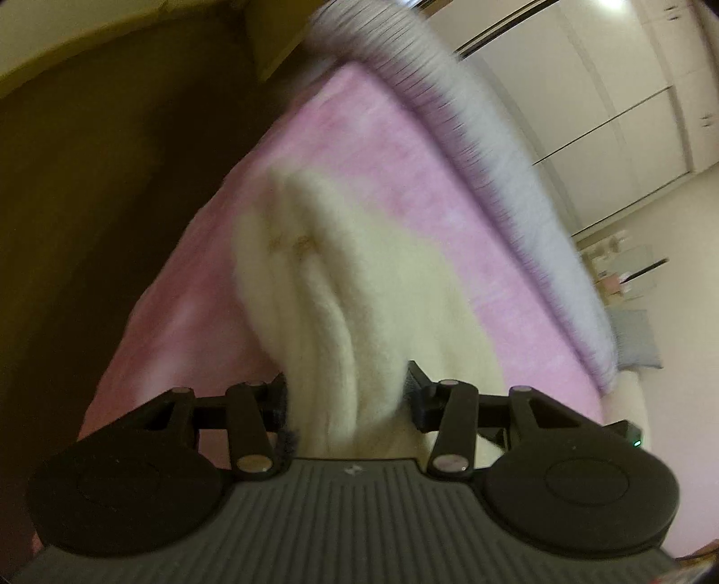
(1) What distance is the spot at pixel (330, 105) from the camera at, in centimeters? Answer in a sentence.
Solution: The spot at pixel (330, 105) sits 34.8 cm from the camera.
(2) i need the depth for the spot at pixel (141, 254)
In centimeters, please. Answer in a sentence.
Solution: The depth of the spot at pixel (141, 254) is 68.6 cm.
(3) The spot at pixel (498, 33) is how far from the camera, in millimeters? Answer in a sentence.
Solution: The spot at pixel (498, 33) has a depth from the camera of 1308 mm.
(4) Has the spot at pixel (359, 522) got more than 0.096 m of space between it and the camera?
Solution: no
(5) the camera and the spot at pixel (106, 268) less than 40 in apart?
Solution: yes
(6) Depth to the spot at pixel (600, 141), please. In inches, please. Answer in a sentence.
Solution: The spot at pixel (600, 141) sits 64.3 in from the camera.
